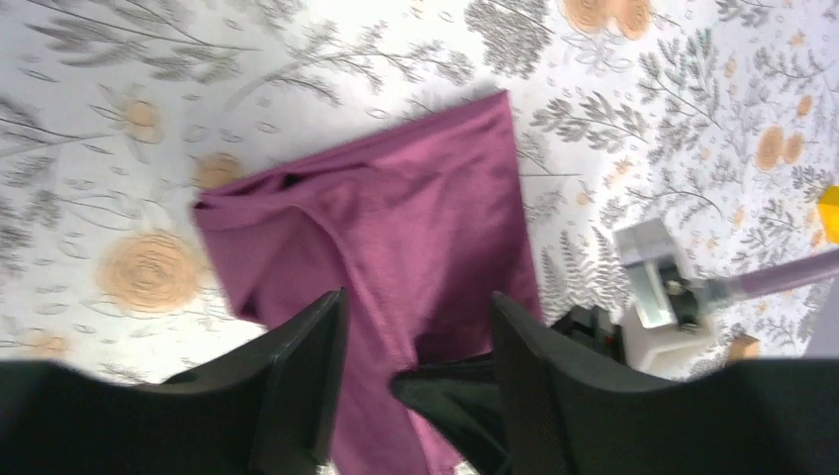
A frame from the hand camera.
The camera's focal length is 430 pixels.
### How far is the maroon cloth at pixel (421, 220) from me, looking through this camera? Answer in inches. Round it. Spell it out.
ten inches

